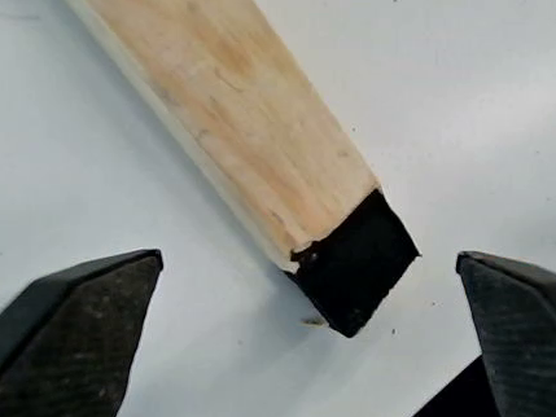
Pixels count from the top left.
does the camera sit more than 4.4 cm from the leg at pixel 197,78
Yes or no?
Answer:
Yes.
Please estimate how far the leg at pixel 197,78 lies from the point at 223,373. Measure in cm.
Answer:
8.4
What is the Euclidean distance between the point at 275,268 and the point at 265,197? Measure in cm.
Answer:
2.6
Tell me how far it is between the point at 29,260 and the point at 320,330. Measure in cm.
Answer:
8.4
